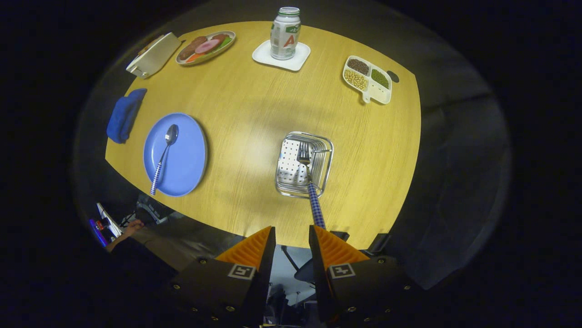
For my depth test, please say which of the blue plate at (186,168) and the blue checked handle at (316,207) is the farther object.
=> The more distant is the blue plate.
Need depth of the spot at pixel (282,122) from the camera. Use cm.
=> The spot at pixel (282,122) sits about 29.9cm away.
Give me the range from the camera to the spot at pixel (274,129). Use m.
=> Somewhere near 0.299m.
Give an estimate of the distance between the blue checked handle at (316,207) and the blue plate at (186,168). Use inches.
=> Somewhere around 11.7in.
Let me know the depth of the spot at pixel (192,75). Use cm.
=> It's about 25.4cm away.
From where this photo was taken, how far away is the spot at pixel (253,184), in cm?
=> It's roughly 30.5cm from the lens.
